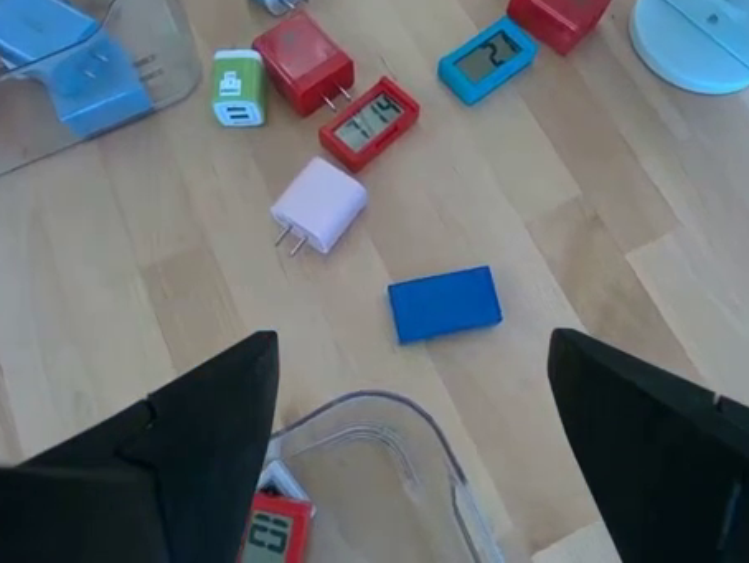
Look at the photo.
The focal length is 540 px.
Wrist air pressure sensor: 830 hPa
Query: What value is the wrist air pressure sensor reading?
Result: 830 hPa
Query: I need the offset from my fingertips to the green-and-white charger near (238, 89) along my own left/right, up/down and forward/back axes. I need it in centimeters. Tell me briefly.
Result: 9.6 centimetres left, 3.9 centimetres up and 26.3 centimetres forward in the hand's frame.
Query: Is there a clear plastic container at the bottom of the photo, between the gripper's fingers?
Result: Yes, there is.
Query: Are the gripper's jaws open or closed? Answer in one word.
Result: Open
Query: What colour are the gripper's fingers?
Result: The gripper's fingers are black.
